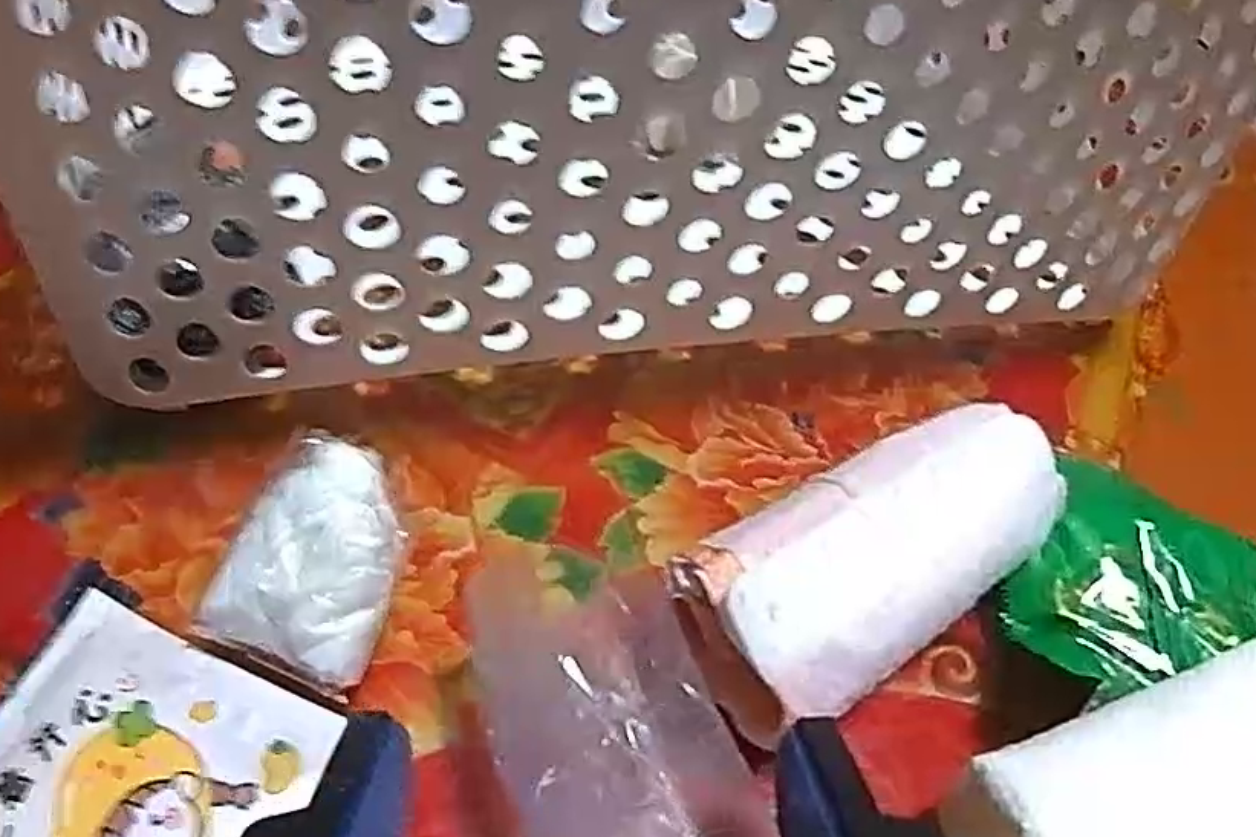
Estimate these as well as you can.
1. If this photo were printed on clear film and viewed from the back, would the mango sachet @ (112,801) be on the right or left of the green packet @ (1135,585)?
Right
2. In standard pixel coordinates, does the mango sachet @ (112,801) have a smaller x-coordinate than the white roll?
Yes
3. Starting a slow downward pan at the top of the picture, which would a viewer see before the other: the green packet @ (1135,585) or the folded white tissue?
The green packet
4. If the folded white tissue is ranked as less distant from the camera than the green packet @ (1135,585), is that ranking correct or wrong?
Correct
5. If you trim the photo inward from its left edge, which gets cut off first, the green packet @ (1135,585) or the white roll?
The white roll
